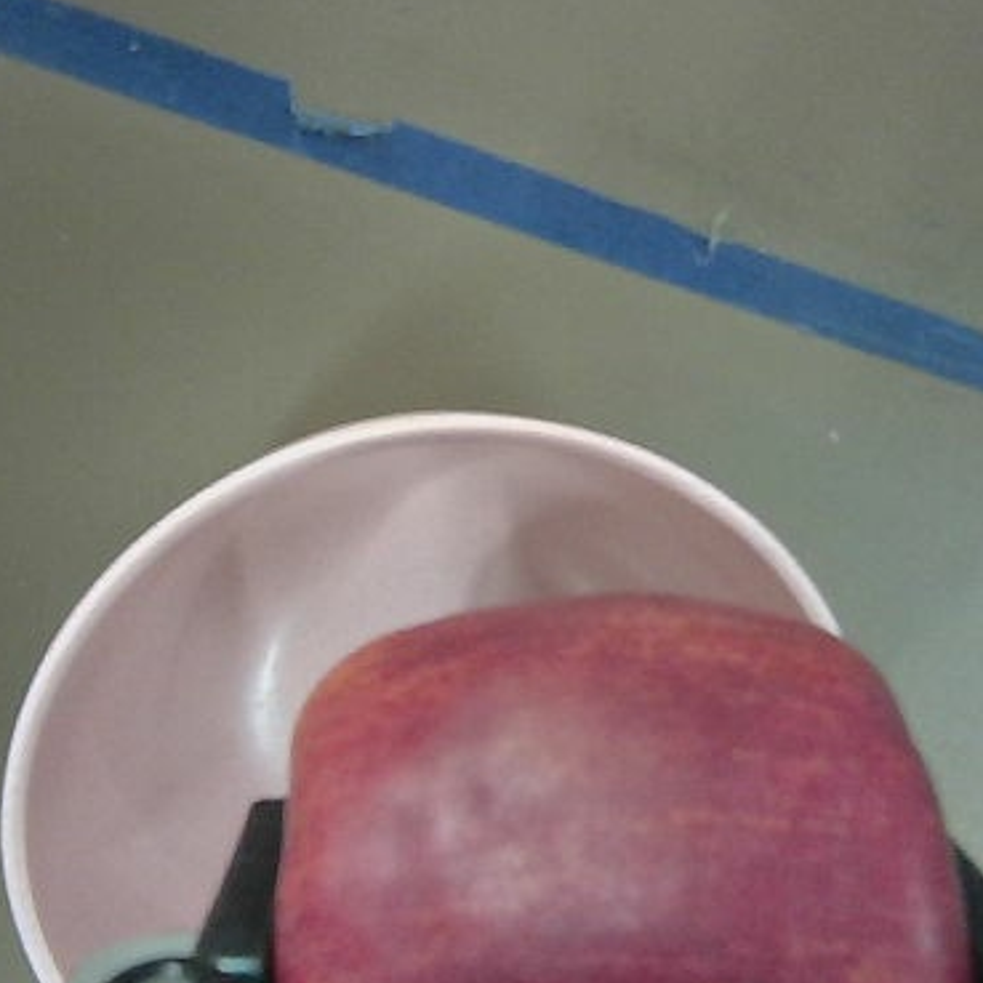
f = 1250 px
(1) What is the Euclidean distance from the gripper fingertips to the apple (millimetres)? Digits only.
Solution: 48
